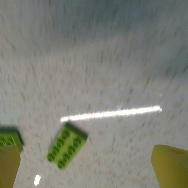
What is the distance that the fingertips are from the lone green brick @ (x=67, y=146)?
I'd put it at 0.10 metres.
